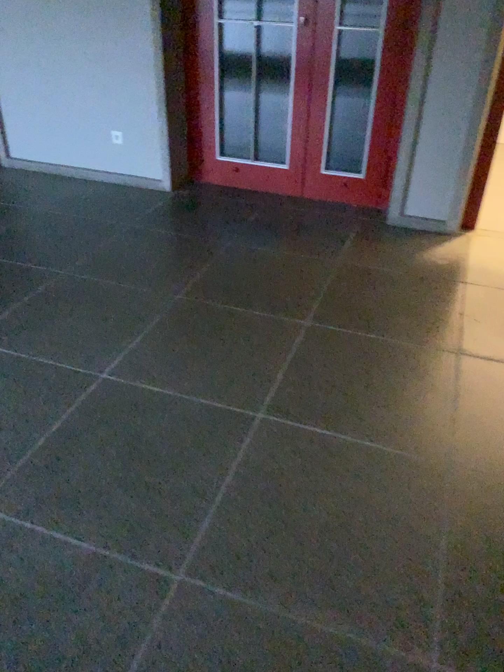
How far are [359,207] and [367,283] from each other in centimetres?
105

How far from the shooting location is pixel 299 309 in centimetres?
269

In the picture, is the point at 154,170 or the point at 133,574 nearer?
the point at 133,574

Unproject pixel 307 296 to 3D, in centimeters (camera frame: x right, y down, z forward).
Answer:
(28, -16, 280)

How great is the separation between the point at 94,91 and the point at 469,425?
3.31m

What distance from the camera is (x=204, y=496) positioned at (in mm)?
1747

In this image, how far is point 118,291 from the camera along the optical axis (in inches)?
111

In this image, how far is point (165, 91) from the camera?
3742 millimetres

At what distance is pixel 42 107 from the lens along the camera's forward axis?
410cm

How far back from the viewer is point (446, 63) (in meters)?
3.06

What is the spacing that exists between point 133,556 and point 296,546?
462 mm

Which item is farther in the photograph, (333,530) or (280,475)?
(280,475)

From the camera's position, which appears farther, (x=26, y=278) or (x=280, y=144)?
(x=280, y=144)

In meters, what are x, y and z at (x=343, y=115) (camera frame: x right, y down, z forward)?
(0.60, -1.39, 3.62)

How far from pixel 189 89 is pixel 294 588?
11.2 ft

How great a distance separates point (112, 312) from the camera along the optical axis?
2.65 metres

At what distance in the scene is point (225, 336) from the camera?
2492mm

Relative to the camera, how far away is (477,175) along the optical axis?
338 cm

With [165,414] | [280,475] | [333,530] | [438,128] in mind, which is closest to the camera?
[333,530]

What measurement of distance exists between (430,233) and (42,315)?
235 centimetres

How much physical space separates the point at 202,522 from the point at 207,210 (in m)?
2.54

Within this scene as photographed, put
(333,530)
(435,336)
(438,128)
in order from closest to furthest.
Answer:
(333,530), (435,336), (438,128)

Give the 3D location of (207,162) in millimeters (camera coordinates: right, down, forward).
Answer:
(-321, -1222, 4102)
